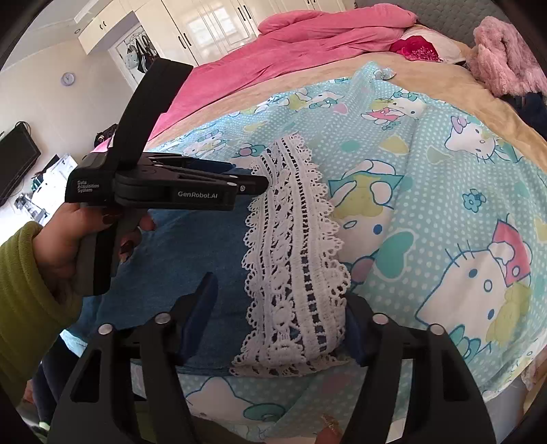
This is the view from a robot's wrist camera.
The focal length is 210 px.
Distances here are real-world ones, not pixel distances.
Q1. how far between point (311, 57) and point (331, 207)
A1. 80.1 cm

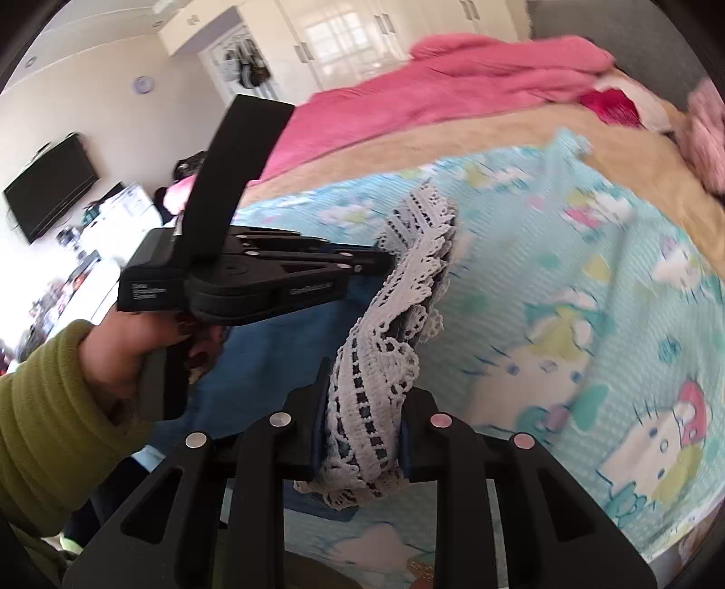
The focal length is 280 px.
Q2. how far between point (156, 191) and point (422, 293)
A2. 257.4 cm

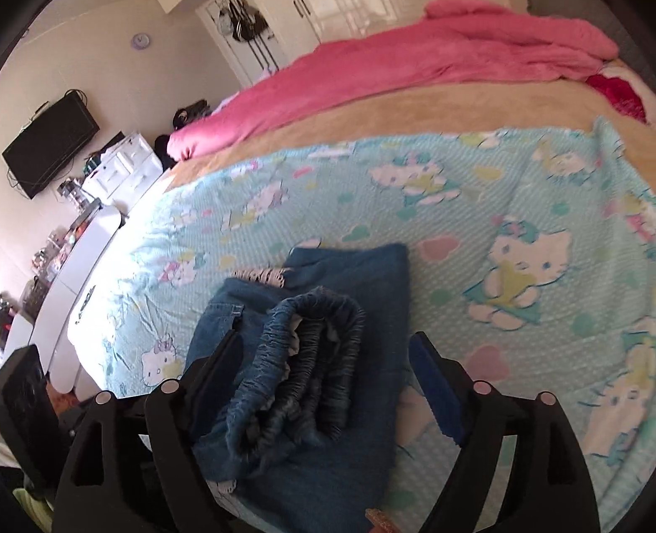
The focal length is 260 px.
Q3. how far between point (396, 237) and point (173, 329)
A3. 30.0 cm

